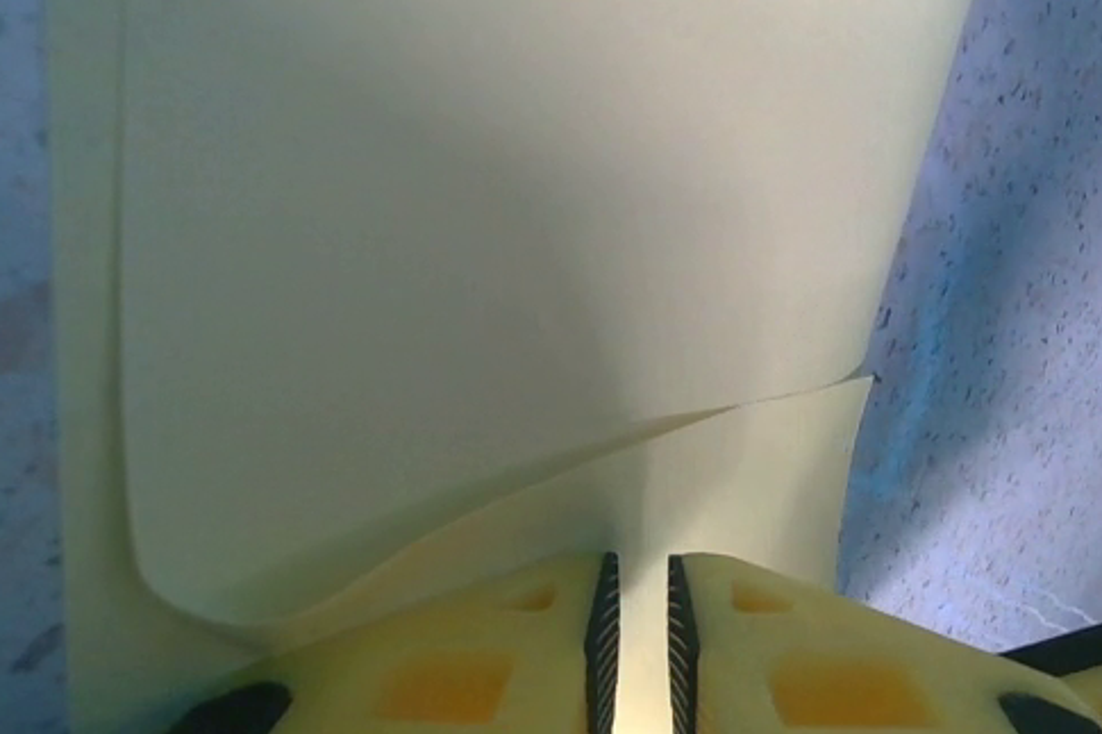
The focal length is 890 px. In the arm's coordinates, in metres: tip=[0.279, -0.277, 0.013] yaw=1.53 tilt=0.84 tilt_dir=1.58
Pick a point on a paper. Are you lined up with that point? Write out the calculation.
Paper: pixel (541, 37)
Spot straight below the gripper: (609, 572)
Error right in the image ≈ -0.006 m
Error up in the image ≈ 0.058 m
Image right, in the arm's axes = (cos(yaw), sin(yaw)) = (cos(1.53), sin(1.53)) = (0.041, 0.999)
Image up, in the arm's axes = (-sin(yaw), cos(yaw)) = (-0.999, 0.041)
Move = error right · image right + error up · image up = -0.006 · (0.041, 0.999) + 0.058 · (-0.999, 0.041) = (-0.058, -0.004) m
Target = tip + move = (0.279, -0.277) + (-0.058, -0.004) = (0.221, -0.281) m
Length of the move = √((-0.058)² + (-0.004)²) = 0.058 m
Lined up (within 0.02 m)? 0.058 ≥ 0.02, so no
